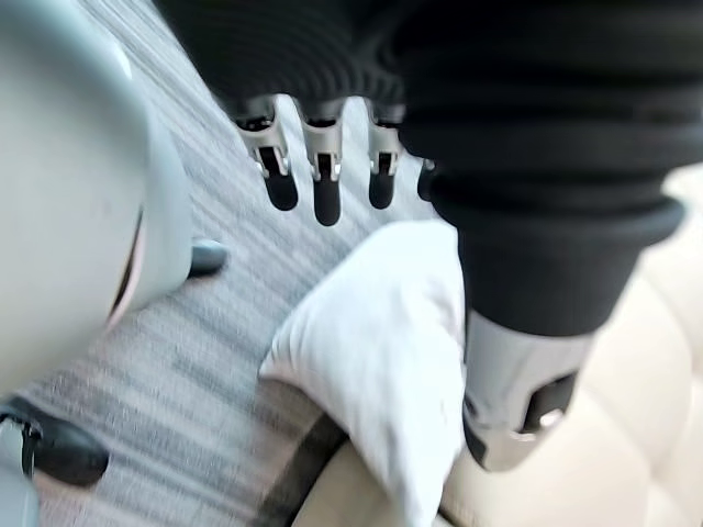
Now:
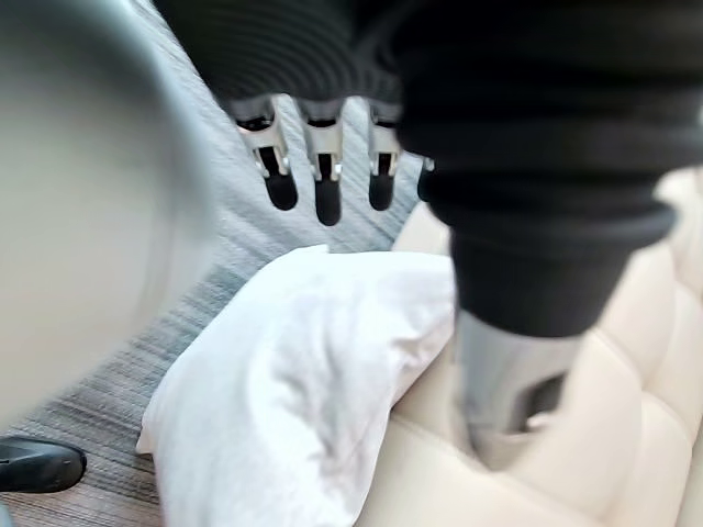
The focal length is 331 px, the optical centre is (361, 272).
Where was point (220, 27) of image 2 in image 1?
on the gripper
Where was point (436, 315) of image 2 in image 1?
hidden
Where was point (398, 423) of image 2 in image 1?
hidden
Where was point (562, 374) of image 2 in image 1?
on the gripper
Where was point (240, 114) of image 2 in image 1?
on the gripper
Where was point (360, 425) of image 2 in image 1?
hidden
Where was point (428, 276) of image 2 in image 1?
hidden
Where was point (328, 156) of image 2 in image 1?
on the gripper
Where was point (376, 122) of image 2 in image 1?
on the gripper
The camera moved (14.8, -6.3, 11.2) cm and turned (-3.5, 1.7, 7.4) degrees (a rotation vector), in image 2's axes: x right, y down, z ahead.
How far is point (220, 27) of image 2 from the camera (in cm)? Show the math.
Match in image 1: it moves with the camera, so can't triangulate
Depth by eye ≈ 6.2 cm
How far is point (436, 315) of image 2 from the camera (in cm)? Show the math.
Match in image 1: hidden, so can't triangulate
Depth by eye ≈ 32.1 cm
